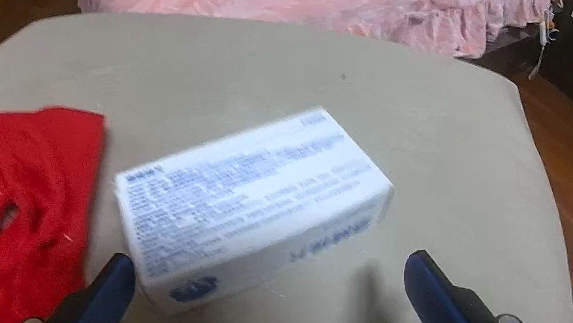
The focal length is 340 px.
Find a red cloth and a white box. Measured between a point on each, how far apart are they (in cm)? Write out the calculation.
Red cloth: at (15, 204), depth ≈ 11.7 cm
White box: at (225, 213), depth ≈ 12.0 cm
Gap in the image plane ≈ 9.7 cm
Depth gap = 12.0 - 11.7 = 0.3 cm
Straight-line distance = √(gap in the image plane² + depth gap²) = √(9.7² + 0.3²) = 9.7 cm
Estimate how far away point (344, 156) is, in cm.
13.9
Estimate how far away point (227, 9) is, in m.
0.454
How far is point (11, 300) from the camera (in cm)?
10.1
